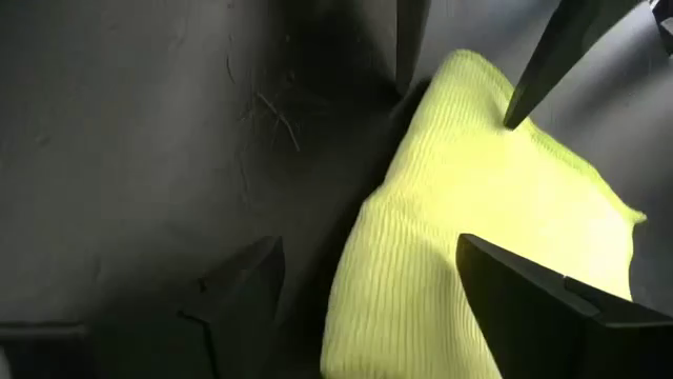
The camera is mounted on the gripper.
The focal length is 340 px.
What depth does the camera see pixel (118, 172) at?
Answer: approximately 89 mm
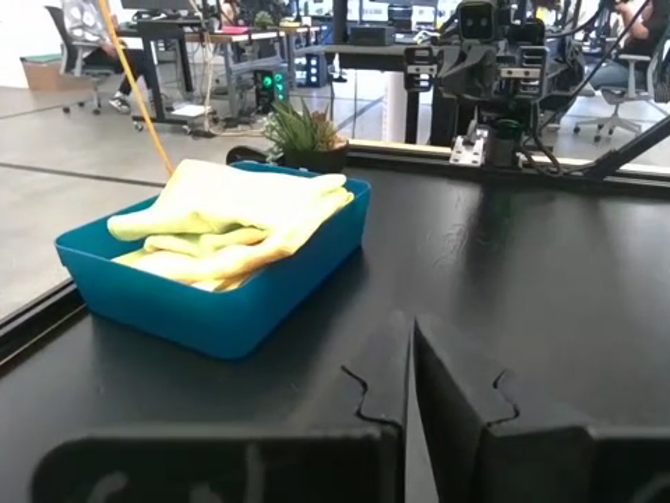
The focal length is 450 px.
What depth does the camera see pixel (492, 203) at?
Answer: approximately 622 mm
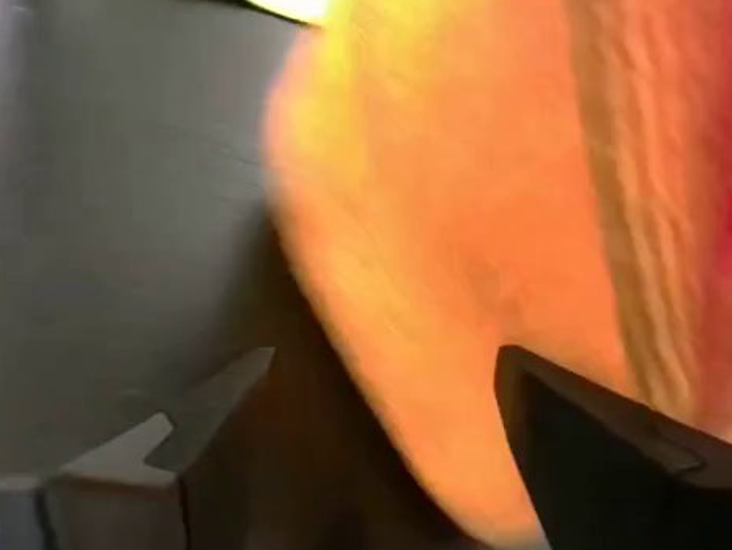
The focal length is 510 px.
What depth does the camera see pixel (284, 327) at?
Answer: approximately 150 mm
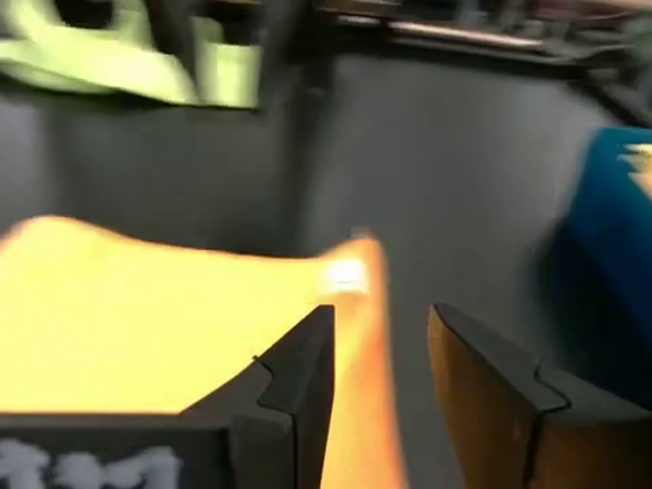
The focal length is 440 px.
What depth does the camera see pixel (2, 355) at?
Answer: approximately 187 mm
